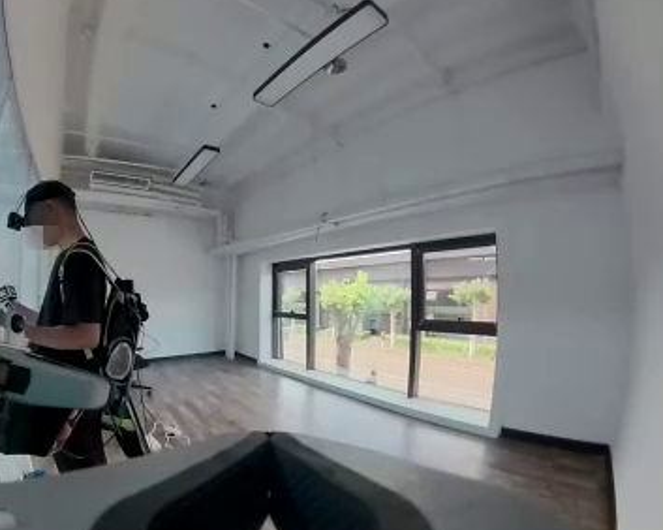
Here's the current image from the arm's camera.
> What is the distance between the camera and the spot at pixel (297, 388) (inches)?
127.1 in.
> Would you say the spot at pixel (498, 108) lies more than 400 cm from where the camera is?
No.
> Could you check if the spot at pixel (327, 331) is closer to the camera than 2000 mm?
No.
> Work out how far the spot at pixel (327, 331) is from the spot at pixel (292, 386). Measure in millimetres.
844 mm.
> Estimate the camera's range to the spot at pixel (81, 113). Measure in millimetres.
2330 mm.
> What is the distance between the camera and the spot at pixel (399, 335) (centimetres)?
302.8 cm.
